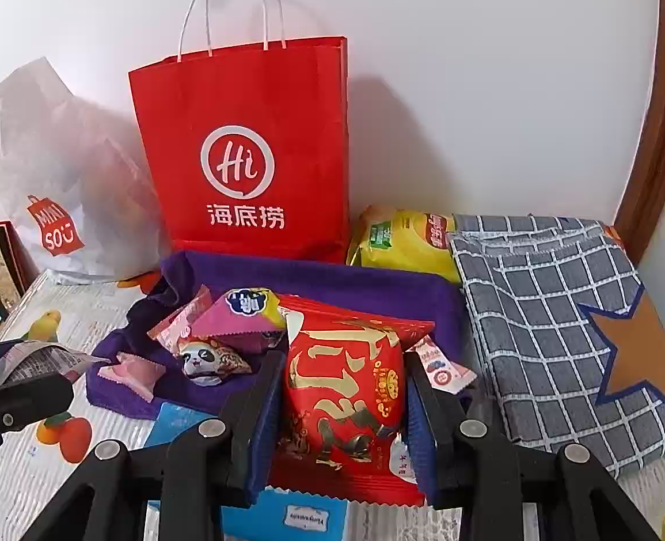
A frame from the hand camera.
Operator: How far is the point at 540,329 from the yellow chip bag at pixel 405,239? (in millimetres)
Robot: Approximately 192mm
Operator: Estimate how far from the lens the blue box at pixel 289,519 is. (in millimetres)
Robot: Approximately 180mm
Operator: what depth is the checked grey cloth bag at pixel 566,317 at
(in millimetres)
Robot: Approximately 337mm
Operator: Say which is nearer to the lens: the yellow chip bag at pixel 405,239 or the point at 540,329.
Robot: The point at 540,329
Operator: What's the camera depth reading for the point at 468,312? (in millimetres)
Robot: Approximately 362mm
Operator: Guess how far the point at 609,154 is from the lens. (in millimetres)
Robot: Approximately 400mm
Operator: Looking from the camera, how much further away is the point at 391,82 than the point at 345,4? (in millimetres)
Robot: Approximately 58mm
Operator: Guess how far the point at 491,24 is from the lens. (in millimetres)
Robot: Approximately 327mm
